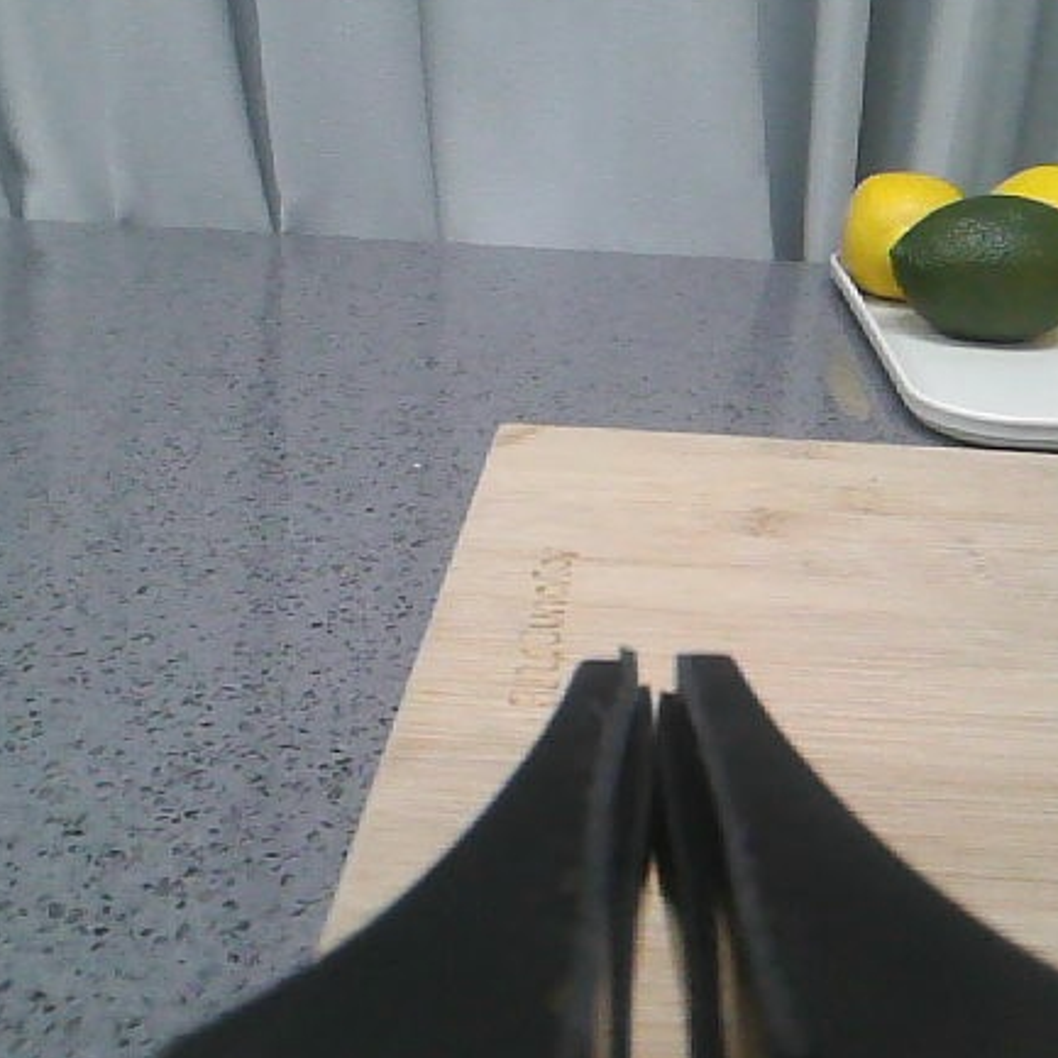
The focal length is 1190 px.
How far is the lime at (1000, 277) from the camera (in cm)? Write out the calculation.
Actual size: about 6.7 cm
Edge pixels: (963, 202), (1030, 338)
Apparent size = sqrt((1030 - 963)^2 + (338 - 202)^2) = 152 px
Depth = focal length * actual size / apparent size = 1190 * 6.7 / 152 = 52.5 cm
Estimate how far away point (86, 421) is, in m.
0.41
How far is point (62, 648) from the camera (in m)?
0.28
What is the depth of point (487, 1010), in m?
0.06
